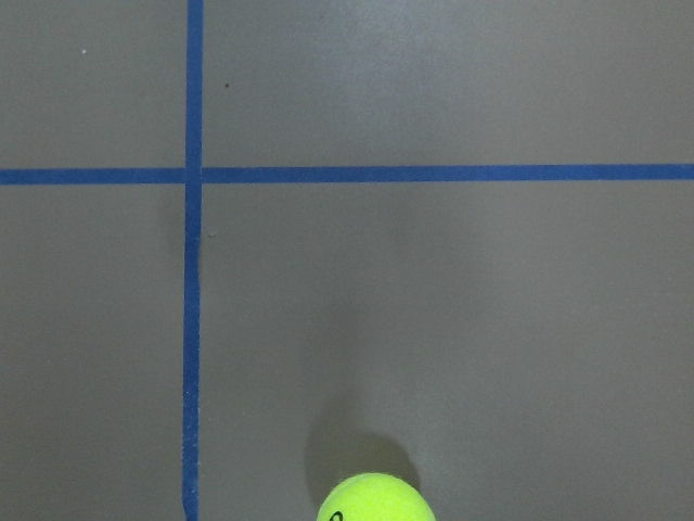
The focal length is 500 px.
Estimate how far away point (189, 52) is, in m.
0.316
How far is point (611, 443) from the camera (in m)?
0.311
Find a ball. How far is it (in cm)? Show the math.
Pixel: (372, 496)
Edges: (326, 497), (422, 497)
Span in pixels = 422 − 326 = 96 px
Physical span ≈ 5.2 cm
Depth = focal length × physical span ÷ span in pixels = 500 × 5.2 ÷ 96 = 27.1 cm
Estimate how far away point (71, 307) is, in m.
0.311
